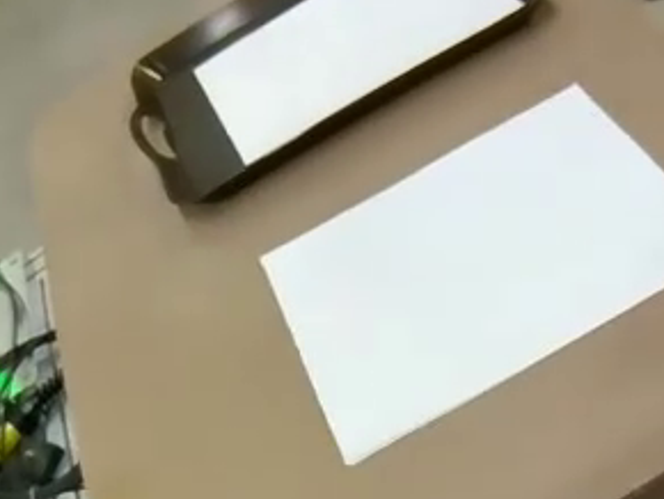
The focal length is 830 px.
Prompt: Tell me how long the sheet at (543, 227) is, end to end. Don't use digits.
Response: Twenty-nine centimetres

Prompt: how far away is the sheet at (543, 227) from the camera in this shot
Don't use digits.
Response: Fifty-seven centimetres

